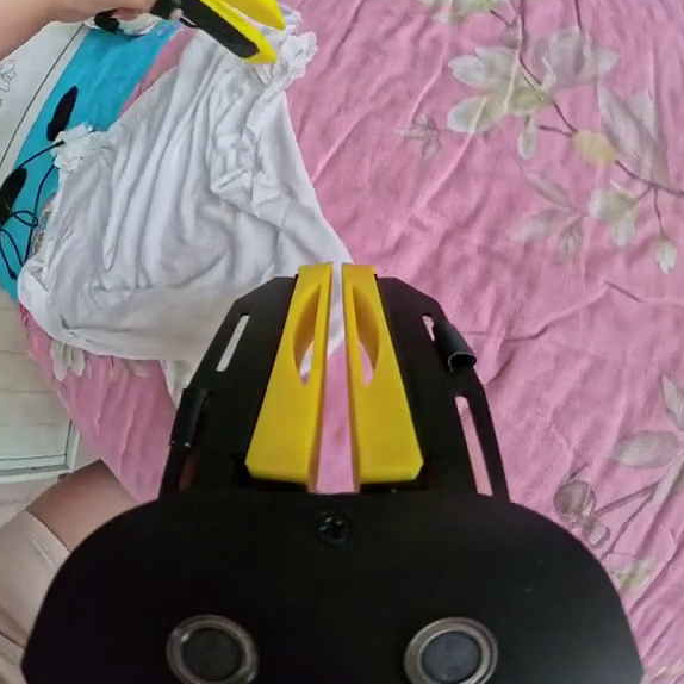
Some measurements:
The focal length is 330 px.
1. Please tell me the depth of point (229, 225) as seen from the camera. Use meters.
It's about 0.260 m away.
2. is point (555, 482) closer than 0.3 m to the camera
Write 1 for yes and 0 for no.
1
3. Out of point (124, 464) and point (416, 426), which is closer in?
Should be point (416, 426).
